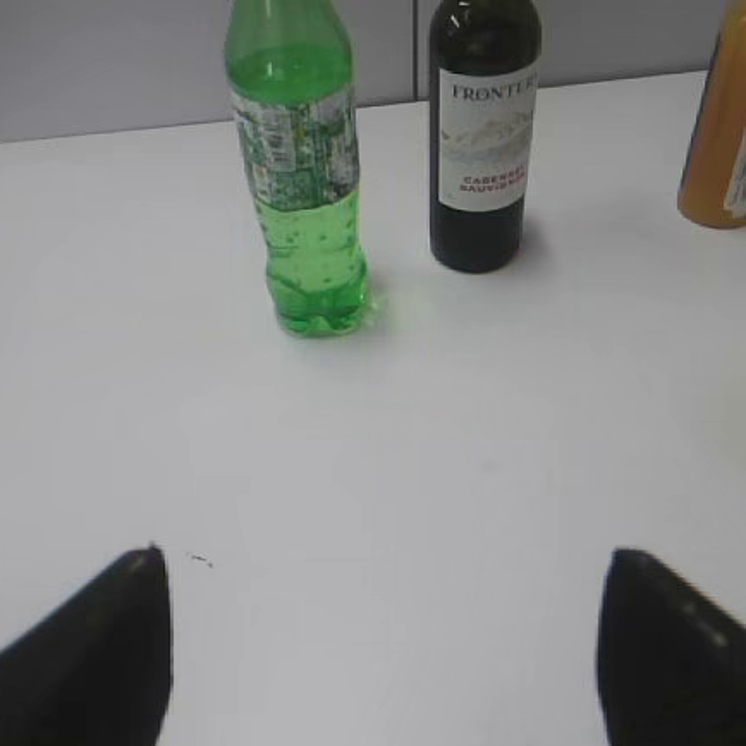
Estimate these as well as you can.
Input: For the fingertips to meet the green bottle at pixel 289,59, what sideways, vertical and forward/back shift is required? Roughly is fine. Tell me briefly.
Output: 2 in to the left, 3 in up and 12 in forward.
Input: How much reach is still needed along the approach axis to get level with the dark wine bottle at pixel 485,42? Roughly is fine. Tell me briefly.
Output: About 14 in.
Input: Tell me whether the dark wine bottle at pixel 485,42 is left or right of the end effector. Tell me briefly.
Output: I'd say right.
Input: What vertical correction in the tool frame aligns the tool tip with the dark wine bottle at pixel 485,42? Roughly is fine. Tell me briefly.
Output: Jog 3 in up.
